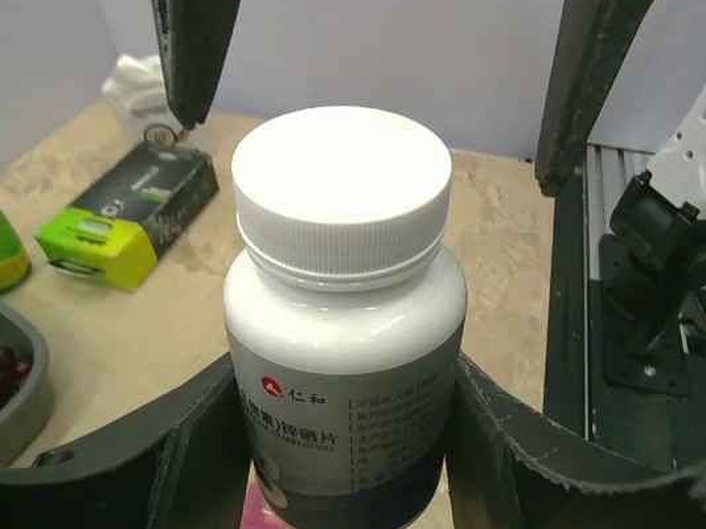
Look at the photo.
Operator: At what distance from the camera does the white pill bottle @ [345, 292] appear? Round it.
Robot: Approximately 9 cm.
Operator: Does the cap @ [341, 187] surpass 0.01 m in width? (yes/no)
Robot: Yes.
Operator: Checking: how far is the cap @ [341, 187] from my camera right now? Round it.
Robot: Approximately 8 cm.
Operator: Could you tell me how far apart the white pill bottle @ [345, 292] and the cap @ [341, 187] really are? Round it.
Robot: They're about 2 cm apart.
